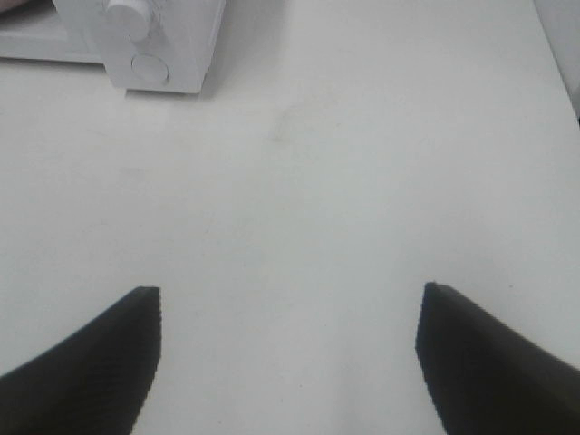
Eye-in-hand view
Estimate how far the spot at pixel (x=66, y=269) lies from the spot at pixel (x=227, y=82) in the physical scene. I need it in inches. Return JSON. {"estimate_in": 9.9}
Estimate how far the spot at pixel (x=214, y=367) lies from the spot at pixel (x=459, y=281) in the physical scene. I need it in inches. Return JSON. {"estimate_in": 8.2}
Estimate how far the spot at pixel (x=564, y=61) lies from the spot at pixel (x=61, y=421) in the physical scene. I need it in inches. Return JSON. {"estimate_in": 23.7}
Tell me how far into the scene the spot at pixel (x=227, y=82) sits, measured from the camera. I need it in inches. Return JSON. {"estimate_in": 19.6}
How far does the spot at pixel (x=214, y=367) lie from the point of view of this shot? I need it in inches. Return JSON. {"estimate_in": 13.2}
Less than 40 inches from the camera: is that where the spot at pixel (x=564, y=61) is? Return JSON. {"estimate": true}
